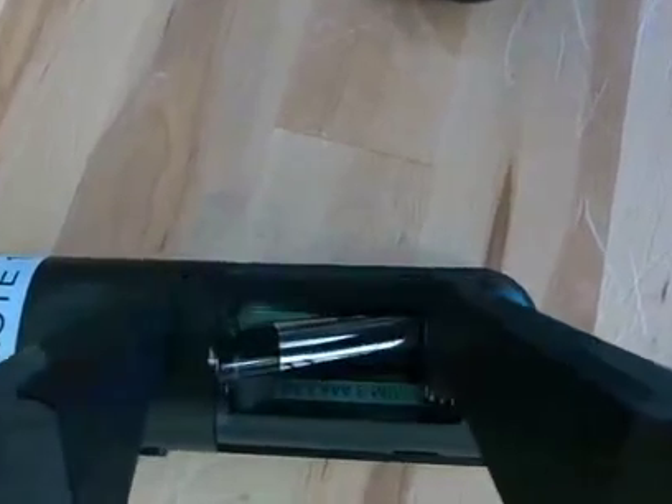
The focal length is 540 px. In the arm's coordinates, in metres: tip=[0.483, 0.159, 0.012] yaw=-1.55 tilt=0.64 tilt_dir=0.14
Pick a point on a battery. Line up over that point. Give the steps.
Battery: at (312, 351)
Going straight down, the gripper lands at: (309, 299)
Gap right in the image ≈ 0.000 m
Gap up in the image ≈ -0.011 m
Image right, in the arm's axes = (cos(yaw), sin(yaw)) = (cos(-1.55), sin(-1.55)) = (0.021, -1.000)
Image up, in the arm's axes = (-sin(yaw), cos(yaw)) = (1.000, 0.021)
Move = gap right × image right + gap up × image up = 0.000 × (0.021, -1.000) + (-0.011) × (1.000, 0.021) = (-0.011, 0.000) m
Goal = tip + move = (0.483, 0.159) + (-0.011, 0.000) = (0.472, 0.159) m
Distance to move = √((-0.011)² + 0.000²) = 0.011 m
Lined up to begin with (within 0.02 m)? 0.011 < 0.02, so yes
